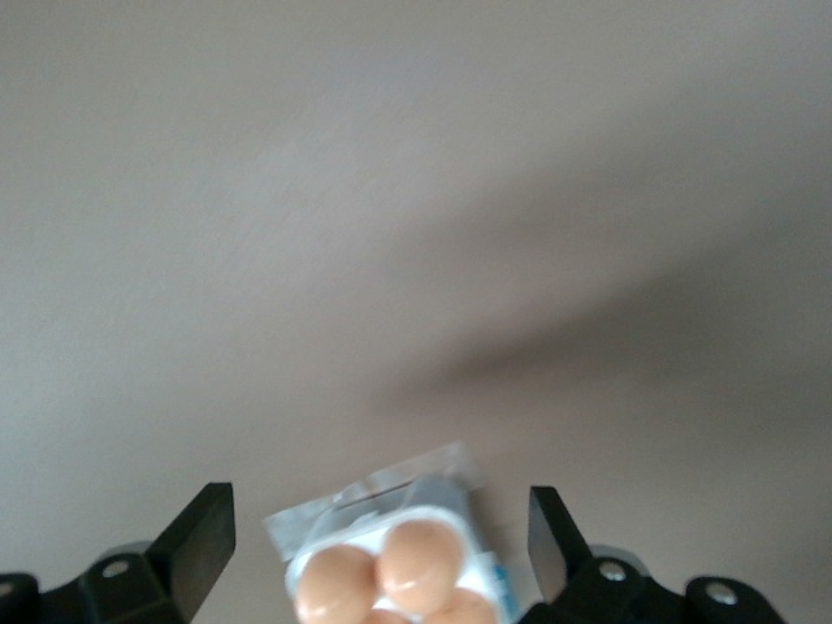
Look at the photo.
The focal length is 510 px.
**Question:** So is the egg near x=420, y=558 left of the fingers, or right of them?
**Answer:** Right.

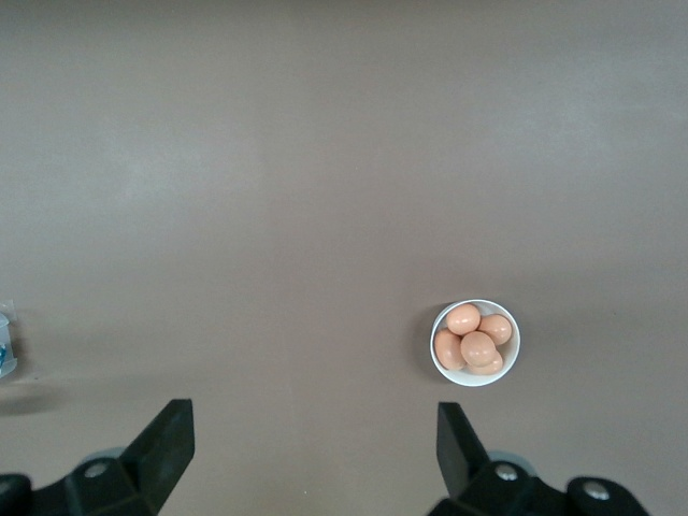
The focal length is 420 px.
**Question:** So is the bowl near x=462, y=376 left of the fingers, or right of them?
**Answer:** Right.

